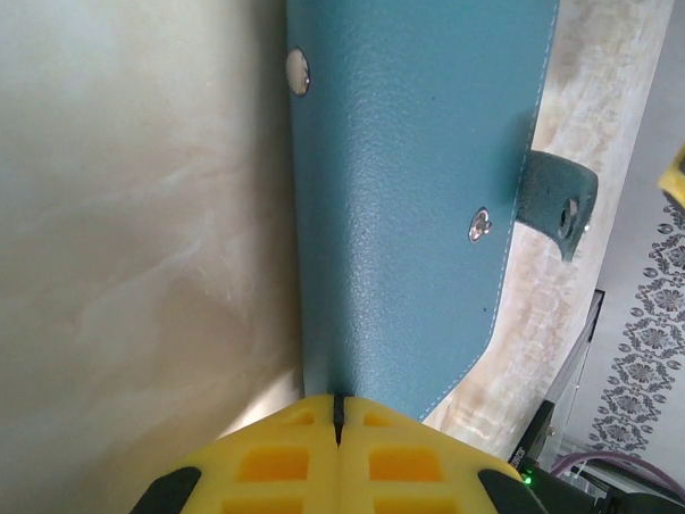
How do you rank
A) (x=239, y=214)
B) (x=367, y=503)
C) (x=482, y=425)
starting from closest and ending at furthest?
(x=367, y=503) → (x=239, y=214) → (x=482, y=425)

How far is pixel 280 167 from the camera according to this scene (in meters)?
0.083

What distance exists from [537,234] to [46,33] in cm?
23.9

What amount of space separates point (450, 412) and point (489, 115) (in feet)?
0.524

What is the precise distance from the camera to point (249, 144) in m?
0.076

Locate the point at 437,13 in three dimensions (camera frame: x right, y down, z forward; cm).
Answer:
(1.5, -3.8, 6.9)

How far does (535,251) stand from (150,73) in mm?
232

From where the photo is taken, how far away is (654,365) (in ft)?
1.914

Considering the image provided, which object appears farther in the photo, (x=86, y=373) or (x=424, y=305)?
(x=424, y=305)

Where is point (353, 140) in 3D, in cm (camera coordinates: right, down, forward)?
(0.2, -1.8, 6.7)

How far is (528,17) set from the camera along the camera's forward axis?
0.089 metres

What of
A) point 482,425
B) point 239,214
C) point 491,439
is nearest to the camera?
point 239,214

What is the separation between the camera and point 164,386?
0.077m

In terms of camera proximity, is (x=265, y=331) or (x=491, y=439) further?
(x=491, y=439)

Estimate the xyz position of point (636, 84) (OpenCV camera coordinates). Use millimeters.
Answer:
(230, -135, 350)

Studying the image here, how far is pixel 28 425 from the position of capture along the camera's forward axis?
0.198 feet

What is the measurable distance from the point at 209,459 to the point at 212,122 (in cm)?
5.1

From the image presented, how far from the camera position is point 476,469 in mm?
62

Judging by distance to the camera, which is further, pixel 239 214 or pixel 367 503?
pixel 239 214

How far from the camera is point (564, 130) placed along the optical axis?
0.738ft

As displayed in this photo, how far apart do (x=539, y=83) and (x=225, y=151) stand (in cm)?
7.4

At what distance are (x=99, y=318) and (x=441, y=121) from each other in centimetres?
6.4

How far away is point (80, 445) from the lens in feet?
0.221
